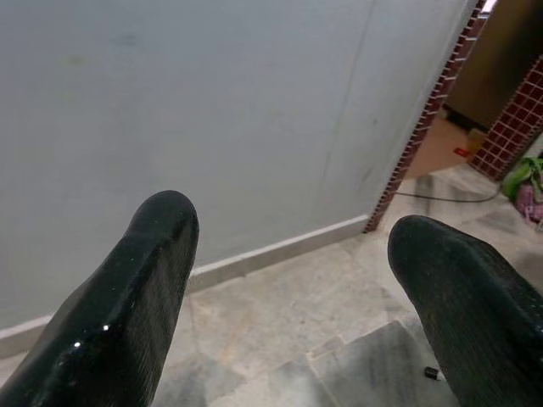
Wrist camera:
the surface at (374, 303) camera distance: 1.02 meters
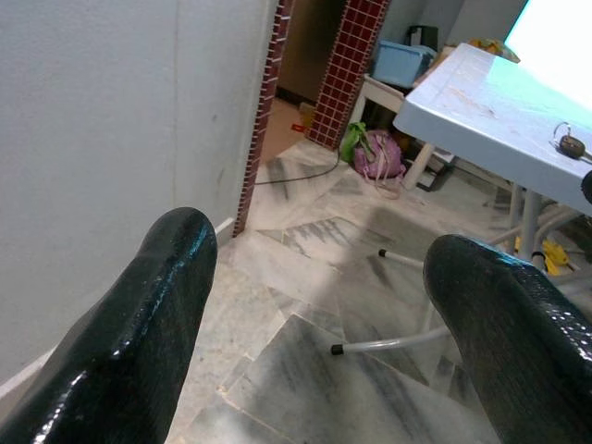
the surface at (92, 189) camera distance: 0.64 meters
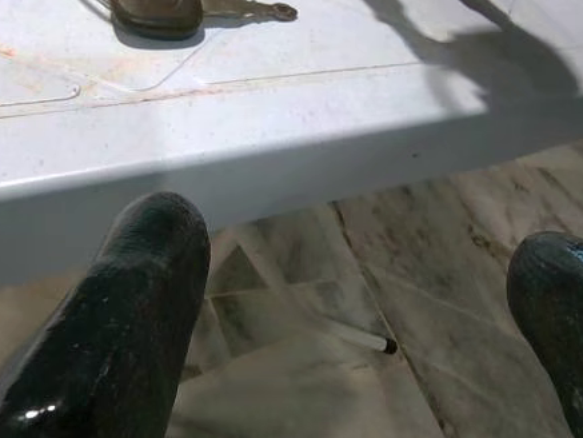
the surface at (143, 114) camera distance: 0.17 meters
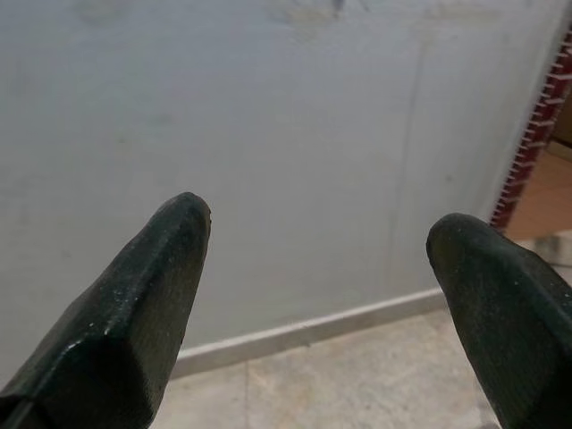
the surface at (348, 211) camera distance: 0.80 meters
